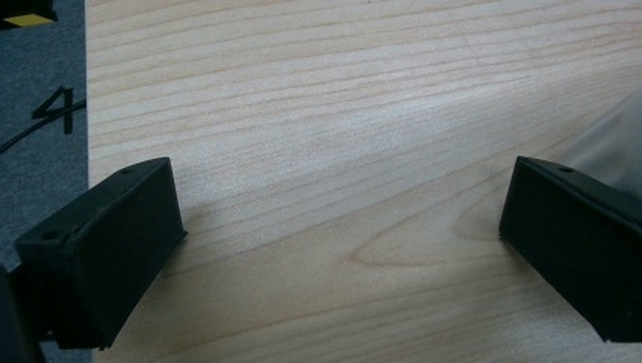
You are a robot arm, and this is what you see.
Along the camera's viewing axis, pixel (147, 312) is 117 millimetres out.
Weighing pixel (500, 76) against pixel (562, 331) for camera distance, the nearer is pixel (562, 331).
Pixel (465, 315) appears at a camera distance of 126 millimetres.
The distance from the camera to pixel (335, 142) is 143 millimetres.
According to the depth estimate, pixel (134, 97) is 148 millimetres from the camera.
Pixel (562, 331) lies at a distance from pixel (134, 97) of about 203 millimetres.
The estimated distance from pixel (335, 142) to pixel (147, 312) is 97 millimetres.
